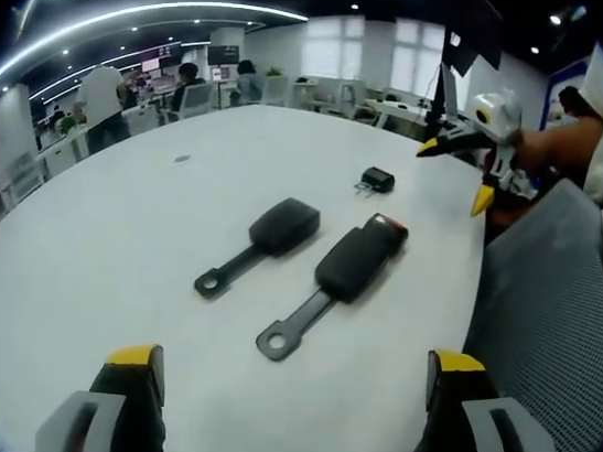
Operator: which of the surface at (194, 340) and the surface at (181, 70) does the camera see from farther away
Tell me briefly.
Robot: The surface at (181, 70).
Operator: please estimate depth for the surface at (270, 226)
(Unit: m) Tell me briefly.
Robot: Roughly 0.244 m from the viewpoint.
Operator: Camera-to-surface at (324, 437) range? (Unit: m) Answer in a sentence.
Robot: It's 0.107 m away.
Operator: Give me the depth of the surface at (391, 194). (Unit: m) Tell me briefly.
Robot: Maybe 0.370 m.
Operator: How far is the surface at (148, 389) from where the picture was taken? (Unit: m) Tell me briefly.
Robot: 0.054 m, roughly.
